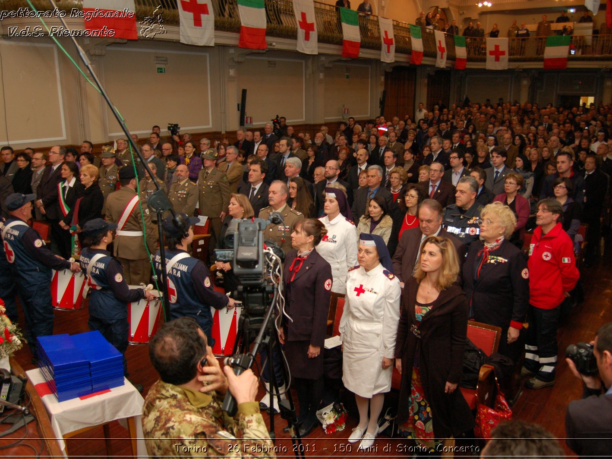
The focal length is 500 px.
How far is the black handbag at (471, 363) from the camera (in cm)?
327.7
